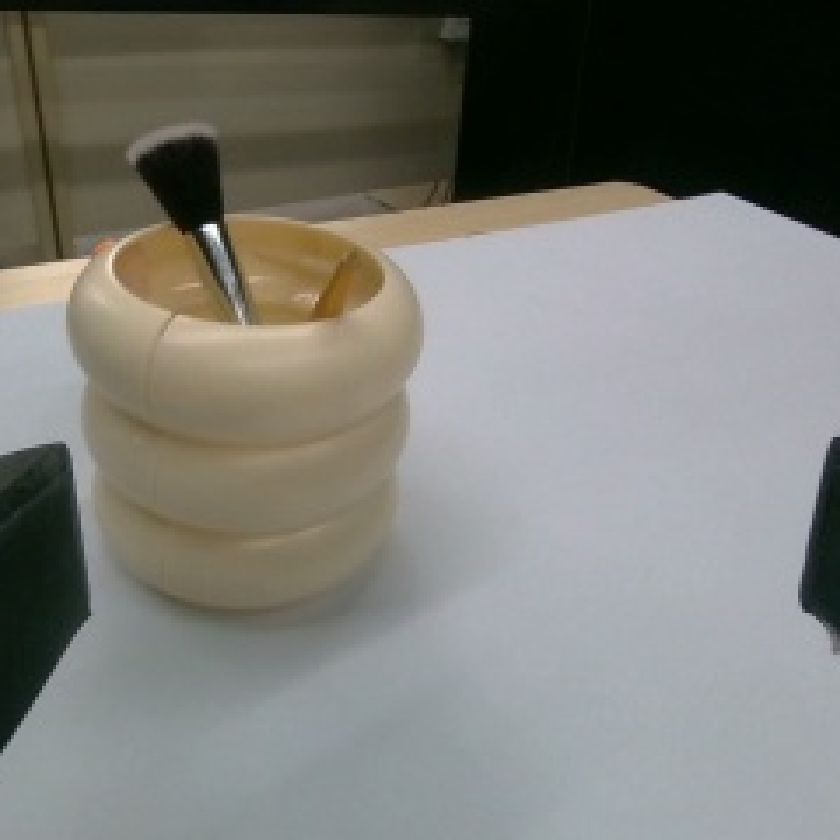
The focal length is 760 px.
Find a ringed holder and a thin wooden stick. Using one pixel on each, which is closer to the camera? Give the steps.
Ringed holder: pixel (243, 421), depth ≈ 19.2 cm
Thin wooden stick: pixel (334, 285), depth ≈ 24.3 cm
Comparison: 19.2 < 24.3
Answer: ringed holder
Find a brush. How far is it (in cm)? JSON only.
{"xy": [197, 201], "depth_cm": 23.1}
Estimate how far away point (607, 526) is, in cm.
28.9
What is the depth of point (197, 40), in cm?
144.5
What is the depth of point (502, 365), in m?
0.383
